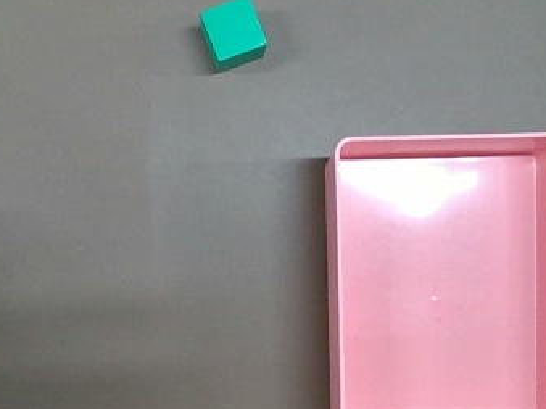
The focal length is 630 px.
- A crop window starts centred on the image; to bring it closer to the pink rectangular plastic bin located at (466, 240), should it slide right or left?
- Right
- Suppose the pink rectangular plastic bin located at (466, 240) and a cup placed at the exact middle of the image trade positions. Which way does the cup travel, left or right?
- Right
